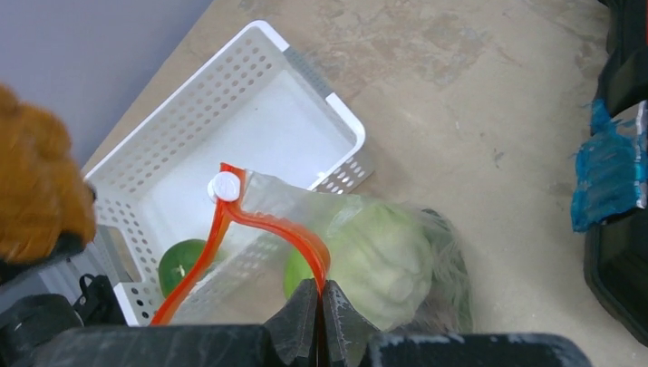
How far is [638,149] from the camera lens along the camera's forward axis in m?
0.22

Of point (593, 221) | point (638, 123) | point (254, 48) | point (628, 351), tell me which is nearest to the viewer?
point (638, 123)

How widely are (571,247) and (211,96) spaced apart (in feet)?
1.38

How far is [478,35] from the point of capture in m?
0.43

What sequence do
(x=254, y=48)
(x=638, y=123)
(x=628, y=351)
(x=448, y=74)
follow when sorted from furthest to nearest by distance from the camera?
(x=254, y=48)
(x=448, y=74)
(x=628, y=351)
(x=638, y=123)

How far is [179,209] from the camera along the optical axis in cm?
50.5

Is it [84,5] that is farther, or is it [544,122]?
[84,5]

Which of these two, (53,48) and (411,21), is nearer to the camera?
(411,21)

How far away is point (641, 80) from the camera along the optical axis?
0.22 m

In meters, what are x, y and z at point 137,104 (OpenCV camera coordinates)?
(-0.283, -0.120, 0.597)

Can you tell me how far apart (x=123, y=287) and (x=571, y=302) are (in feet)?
1.40

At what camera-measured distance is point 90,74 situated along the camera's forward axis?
0.56 m

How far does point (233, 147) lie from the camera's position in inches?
19.84

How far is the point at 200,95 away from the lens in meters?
0.48

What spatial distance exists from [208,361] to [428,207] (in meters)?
0.38

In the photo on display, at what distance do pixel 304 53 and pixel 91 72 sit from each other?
1.016 feet

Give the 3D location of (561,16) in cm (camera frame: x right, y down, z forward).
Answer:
(24.9, -17.5, 41.0)

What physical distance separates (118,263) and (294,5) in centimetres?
39.6

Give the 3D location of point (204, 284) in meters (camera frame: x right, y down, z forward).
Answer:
(-0.121, 0.102, 0.396)

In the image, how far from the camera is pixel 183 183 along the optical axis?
20.30 inches

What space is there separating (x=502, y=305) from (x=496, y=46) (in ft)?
0.89

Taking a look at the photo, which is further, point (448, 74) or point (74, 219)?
point (448, 74)

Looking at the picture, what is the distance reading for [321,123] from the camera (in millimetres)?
468
